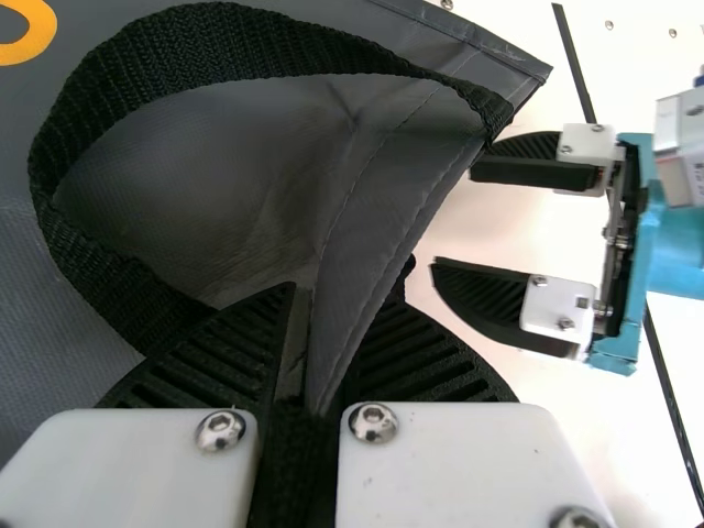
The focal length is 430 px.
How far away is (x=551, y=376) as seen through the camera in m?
0.40

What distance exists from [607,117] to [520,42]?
0.14 m

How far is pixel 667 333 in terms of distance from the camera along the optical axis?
0.47 meters

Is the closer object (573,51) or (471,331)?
(471,331)

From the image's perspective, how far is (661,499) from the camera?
414 millimetres

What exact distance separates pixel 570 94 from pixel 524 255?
0.22 metres

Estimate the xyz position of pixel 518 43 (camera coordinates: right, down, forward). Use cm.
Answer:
(18.3, -23.5, 46.7)

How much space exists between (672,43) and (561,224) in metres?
0.38

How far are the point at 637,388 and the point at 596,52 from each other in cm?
39.6

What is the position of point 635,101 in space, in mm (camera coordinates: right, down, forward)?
(355, -195, 532)

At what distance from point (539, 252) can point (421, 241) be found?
13.6 cm

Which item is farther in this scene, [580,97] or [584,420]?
[580,97]

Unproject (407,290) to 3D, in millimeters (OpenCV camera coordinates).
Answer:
(46, 28, 355)

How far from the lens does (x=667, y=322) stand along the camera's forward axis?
47.1 centimetres

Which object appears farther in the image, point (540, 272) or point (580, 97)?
point (580, 97)

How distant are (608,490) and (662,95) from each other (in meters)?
0.49

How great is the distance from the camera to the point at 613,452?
1.334ft

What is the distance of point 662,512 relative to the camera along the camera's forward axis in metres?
0.41

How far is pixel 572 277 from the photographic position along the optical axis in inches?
16.98

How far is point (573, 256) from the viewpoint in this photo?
0.44m

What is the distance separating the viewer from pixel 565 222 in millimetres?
444
